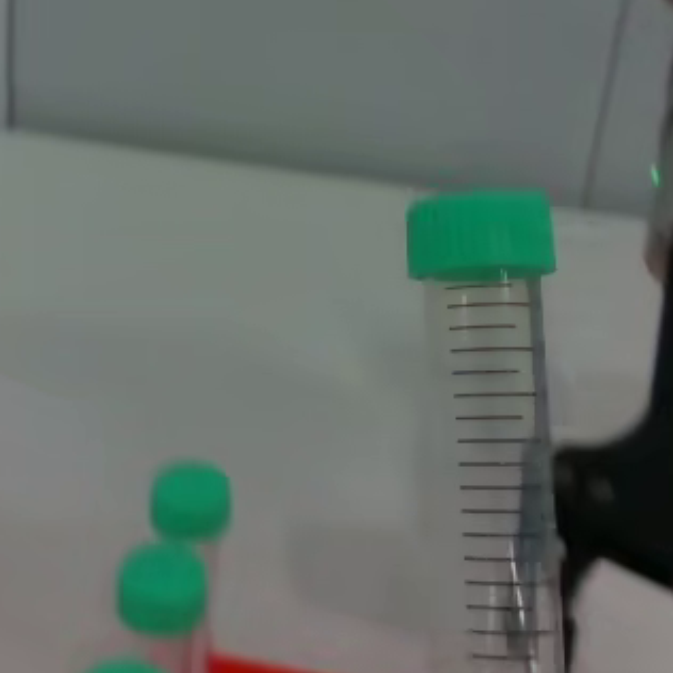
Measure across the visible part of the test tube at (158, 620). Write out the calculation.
Physical size: about 1.8 cm
Edge pixels: (122, 620), (203, 620)
Size in pixels = 203 - 122 = 81 px
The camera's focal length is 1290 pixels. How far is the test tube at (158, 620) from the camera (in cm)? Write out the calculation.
Depth = focal length * physical size / size in pixels = 1290 * 1.8 / 81 = 28.7 cm
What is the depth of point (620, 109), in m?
0.773
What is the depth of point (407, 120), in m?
0.802
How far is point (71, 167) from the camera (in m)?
0.803
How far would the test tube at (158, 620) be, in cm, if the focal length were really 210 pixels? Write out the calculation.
Depth = focal length * physical size / size in pixels = 210 * 1.8 / 81 = 4.7 cm
